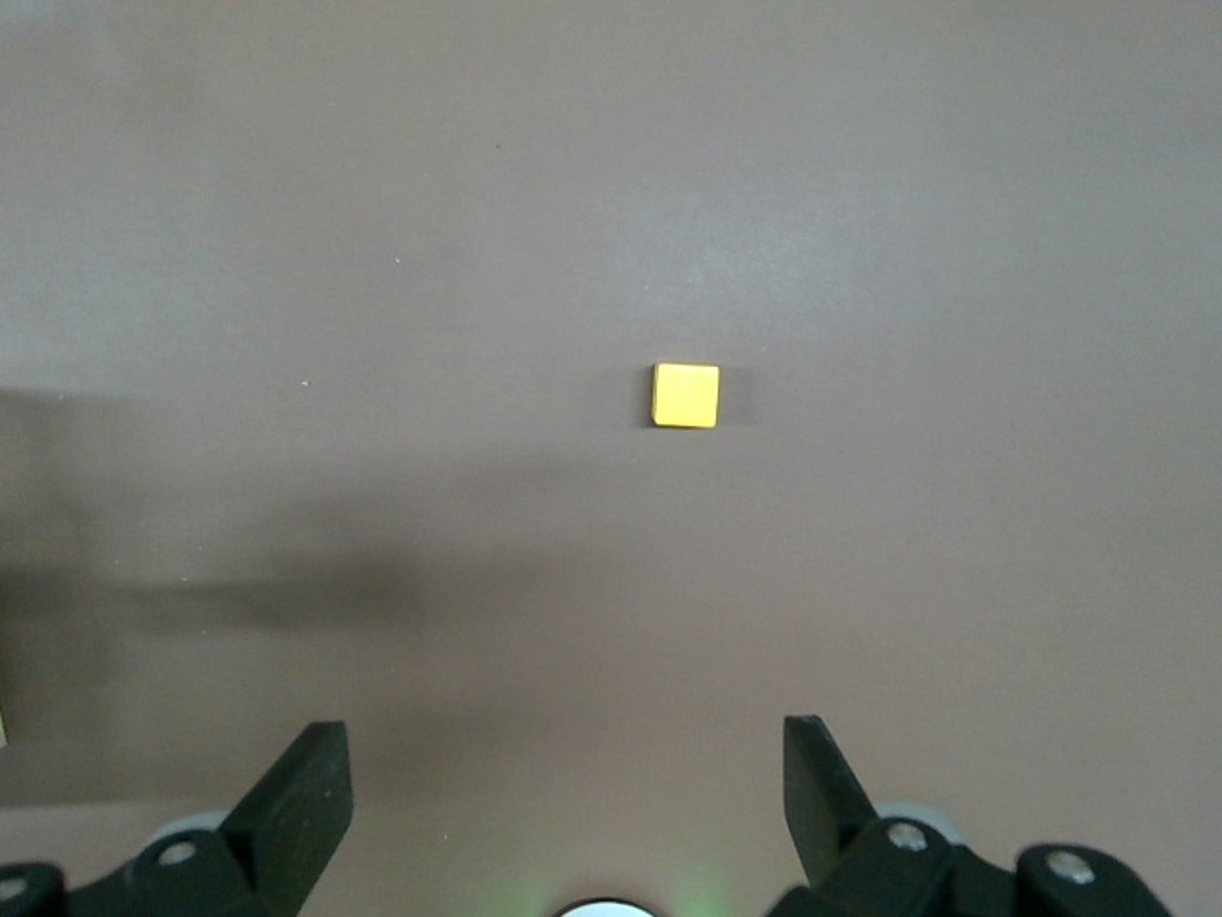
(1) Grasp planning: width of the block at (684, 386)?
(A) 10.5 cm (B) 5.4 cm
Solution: (B)
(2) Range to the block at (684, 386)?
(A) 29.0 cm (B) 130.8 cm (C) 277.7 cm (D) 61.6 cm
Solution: (D)
